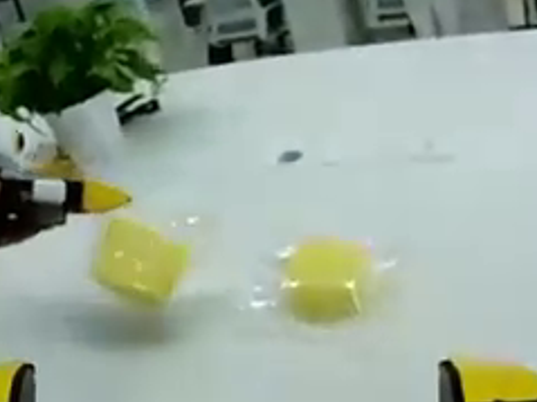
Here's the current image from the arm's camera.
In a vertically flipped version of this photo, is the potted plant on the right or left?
Left.
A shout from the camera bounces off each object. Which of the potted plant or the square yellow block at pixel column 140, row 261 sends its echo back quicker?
The square yellow block.
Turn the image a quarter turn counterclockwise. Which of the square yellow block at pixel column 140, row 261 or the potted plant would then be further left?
The potted plant.
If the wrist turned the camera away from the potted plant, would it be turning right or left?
Right.
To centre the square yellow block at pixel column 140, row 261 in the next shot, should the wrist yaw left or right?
Left.
